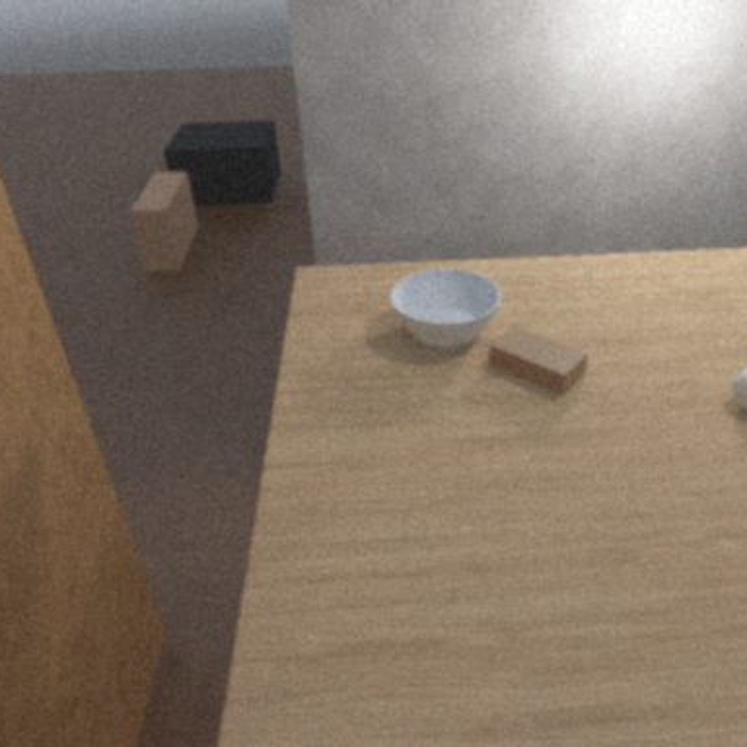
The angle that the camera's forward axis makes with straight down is 54 deg.
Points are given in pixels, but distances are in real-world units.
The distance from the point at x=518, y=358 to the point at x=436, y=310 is 15 cm.
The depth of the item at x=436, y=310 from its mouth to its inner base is 4 cm.
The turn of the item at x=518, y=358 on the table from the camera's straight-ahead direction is 46 deg.
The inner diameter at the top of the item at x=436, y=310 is 11 cm.
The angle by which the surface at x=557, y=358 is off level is 1 deg.
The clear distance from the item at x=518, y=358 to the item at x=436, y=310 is 2 cm.
